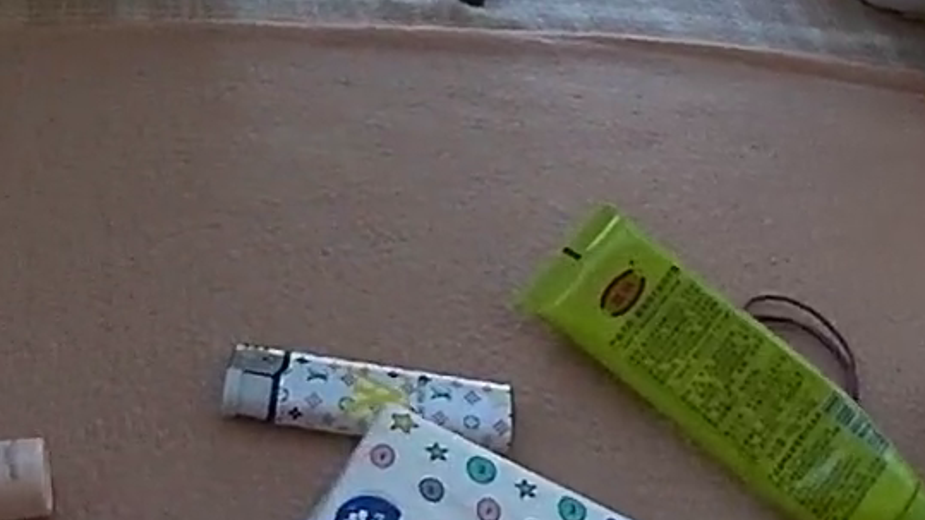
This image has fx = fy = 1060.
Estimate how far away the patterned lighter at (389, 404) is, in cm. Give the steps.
True size ≈ 8.2 cm
Edge pixels: (223, 378), (513, 424)
Size in pixels = sqrt((513 - 223)^2 + (424 - 378)^2) = 294 px
Distance = focal length * true size / size in pixels = 1060 * 8.2 / 294 = 29.6 cm
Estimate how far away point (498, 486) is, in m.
0.263
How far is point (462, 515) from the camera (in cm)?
25.5
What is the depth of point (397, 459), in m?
0.263
